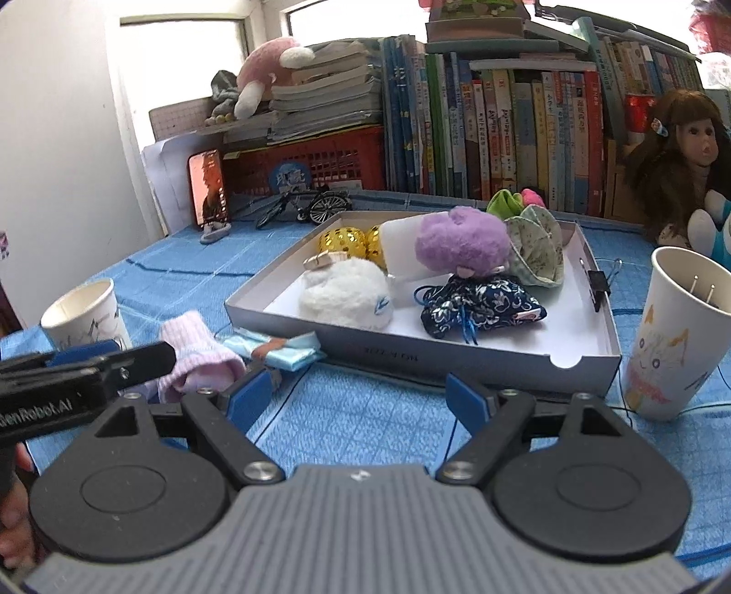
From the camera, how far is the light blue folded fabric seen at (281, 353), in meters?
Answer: 0.22 m.
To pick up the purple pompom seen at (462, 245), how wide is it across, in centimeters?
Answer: 8 cm.
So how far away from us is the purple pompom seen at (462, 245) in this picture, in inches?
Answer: 10 in.
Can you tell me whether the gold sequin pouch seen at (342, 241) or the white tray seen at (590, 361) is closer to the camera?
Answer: The white tray.
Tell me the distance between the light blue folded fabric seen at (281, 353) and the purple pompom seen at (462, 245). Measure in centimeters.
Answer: 15 cm.
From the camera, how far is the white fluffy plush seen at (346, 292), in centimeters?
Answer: 26 cm.
